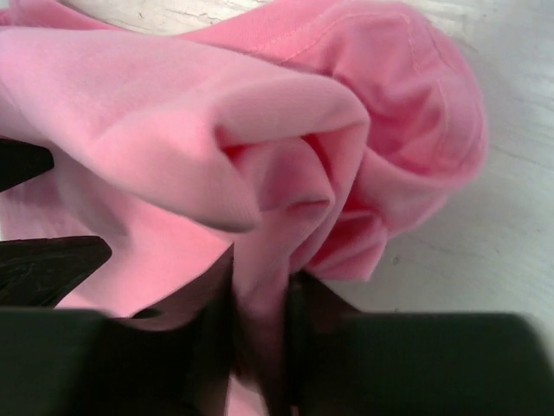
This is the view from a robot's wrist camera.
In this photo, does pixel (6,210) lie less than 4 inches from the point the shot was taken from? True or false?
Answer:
False.
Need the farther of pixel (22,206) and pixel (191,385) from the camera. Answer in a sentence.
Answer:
Between pixel (22,206) and pixel (191,385), the one lying at greater depth is pixel (22,206).
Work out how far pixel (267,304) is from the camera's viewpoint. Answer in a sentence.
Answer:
Relative to the camera, pixel (267,304) sits at a depth of 3.9 inches.
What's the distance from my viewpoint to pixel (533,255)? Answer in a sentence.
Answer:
The camera sees pixel (533,255) at a depth of 4.0 inches.
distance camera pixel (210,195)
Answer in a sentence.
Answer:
The photo places pixel (210,195) at a depth of 3.6 inches.
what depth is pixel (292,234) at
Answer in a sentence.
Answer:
The photo places pixel (292,234) at a depth of 4.1 inches.
